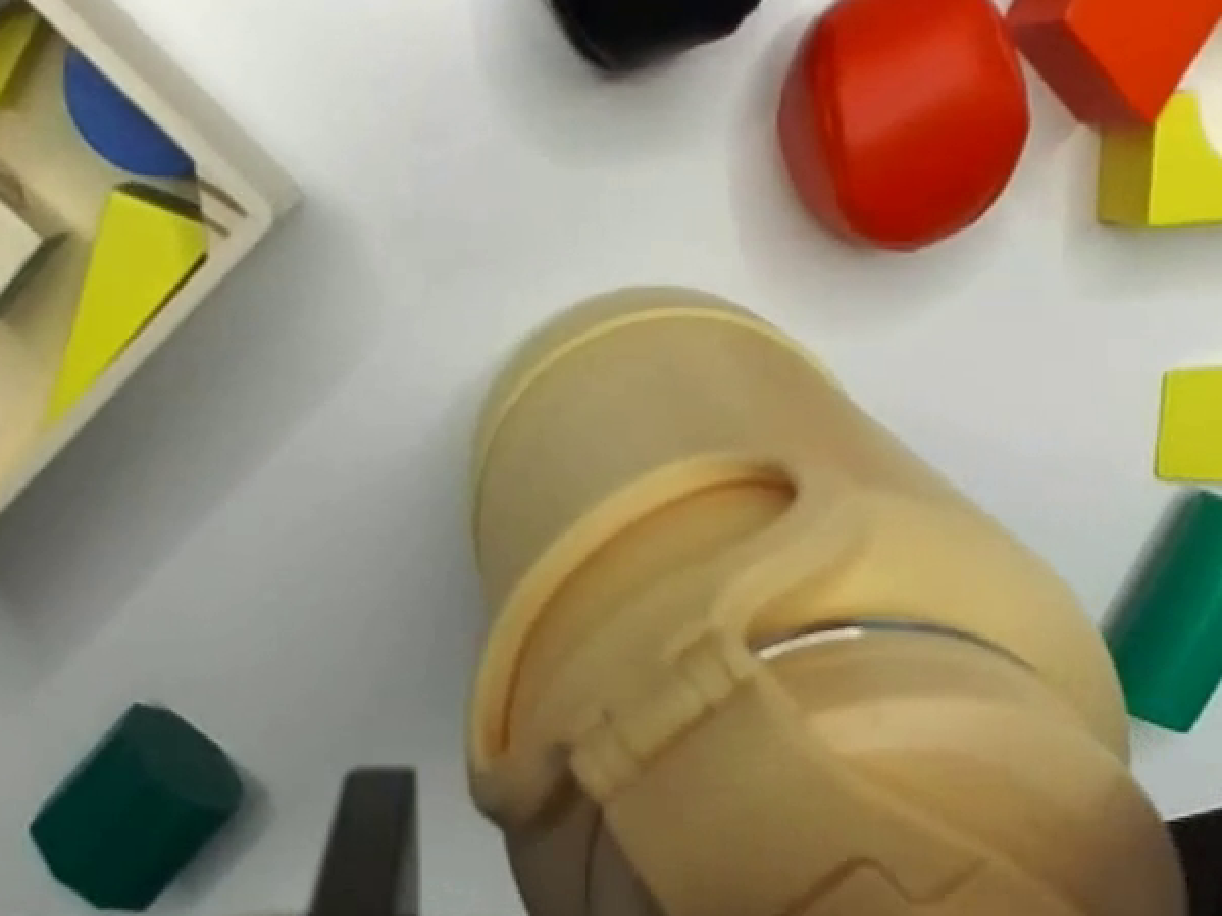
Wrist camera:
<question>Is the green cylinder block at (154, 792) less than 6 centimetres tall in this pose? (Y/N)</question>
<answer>Y</answer>
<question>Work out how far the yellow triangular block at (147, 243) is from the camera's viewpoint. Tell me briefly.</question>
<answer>33.7 centimetres from the camera.</answer>
